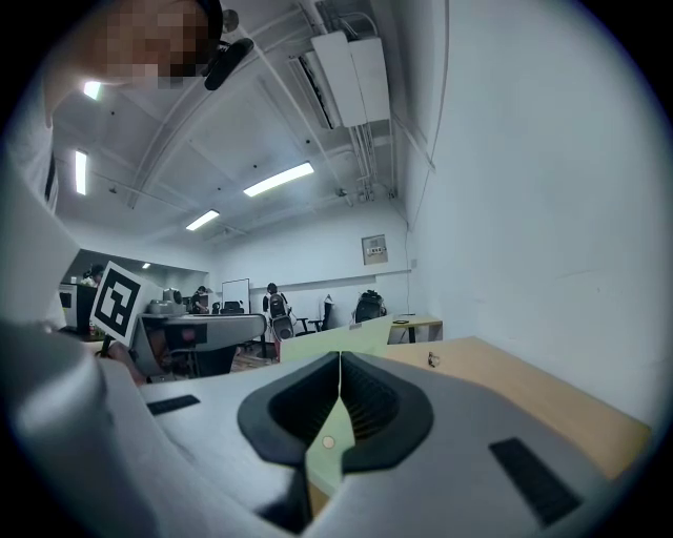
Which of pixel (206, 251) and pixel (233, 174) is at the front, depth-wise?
Pixel (233, 174).

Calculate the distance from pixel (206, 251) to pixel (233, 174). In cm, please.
Roughly 327 centimetres.

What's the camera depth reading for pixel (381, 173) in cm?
261 centimetres or so.

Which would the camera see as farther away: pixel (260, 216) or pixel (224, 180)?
Pixel (260, 216) sits farther back.

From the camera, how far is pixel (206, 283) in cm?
I'd say 453 centimetres.

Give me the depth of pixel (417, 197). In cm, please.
It's 185 centimetres away.

